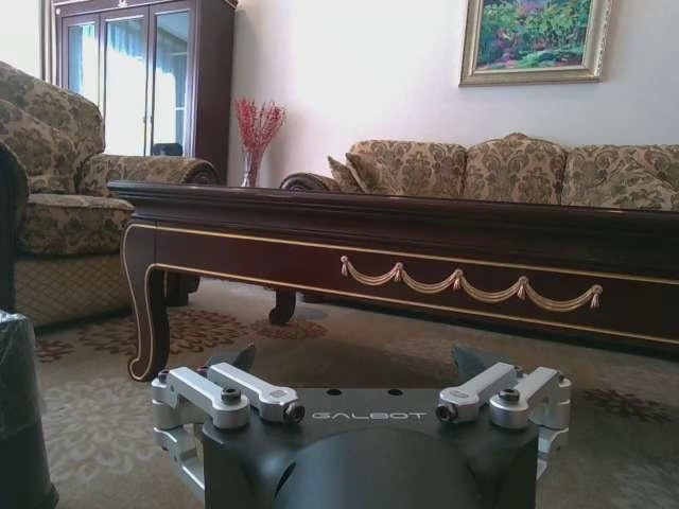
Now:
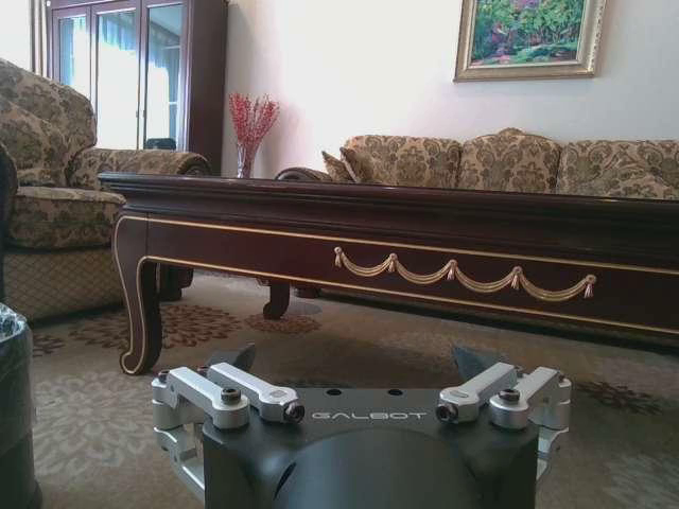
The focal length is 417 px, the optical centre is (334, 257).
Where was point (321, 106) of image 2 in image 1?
[327, 111]
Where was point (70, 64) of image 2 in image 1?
[79, 70]
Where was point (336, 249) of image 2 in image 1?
[343, 258]
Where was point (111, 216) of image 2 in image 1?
[120, 223]
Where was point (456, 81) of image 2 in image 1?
[462, 86]
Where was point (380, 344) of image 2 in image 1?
[386, 350]
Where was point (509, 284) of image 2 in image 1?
[515, 294]
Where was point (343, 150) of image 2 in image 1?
[348, 155]
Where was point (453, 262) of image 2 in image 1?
[459, 272]
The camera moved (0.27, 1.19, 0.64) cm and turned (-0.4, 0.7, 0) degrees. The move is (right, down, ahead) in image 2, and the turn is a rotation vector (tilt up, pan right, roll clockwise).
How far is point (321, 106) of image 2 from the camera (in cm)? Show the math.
In image 1: (327, 111)
Lens distortion: small
Without the rotation = (327, 111) rotated by (0.4, -0.7, 0) degrees = (322, 108)
Parallax in y = 108 - 106 = 2 px, too small to triangulate
Depth ≈ 304.5 cm
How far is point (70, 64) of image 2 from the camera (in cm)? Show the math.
In image 1: (79, 70)
Lens distortion: small
Without the rotation = (79, 70) rotated by (0.4, -0.7, 0) degrees = (71, 65)
Parallax in x = 71 - 70 = 1 px, too small to triangulate
Depth ≈ 344.0 cm
